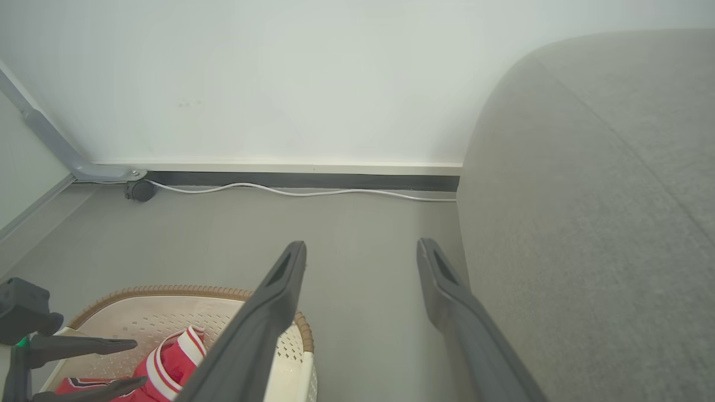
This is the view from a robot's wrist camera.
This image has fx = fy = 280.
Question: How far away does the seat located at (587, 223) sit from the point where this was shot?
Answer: 15.6 centimeters.

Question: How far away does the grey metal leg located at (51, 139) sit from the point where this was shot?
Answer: 63.4 centimeters.

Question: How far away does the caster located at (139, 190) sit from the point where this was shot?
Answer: 70.2 centimeters.

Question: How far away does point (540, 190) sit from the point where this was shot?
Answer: 20.2 centimeters.

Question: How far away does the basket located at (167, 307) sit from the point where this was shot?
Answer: 36.2 centimeters.

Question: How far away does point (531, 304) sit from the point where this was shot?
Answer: 19.4 centimeters.

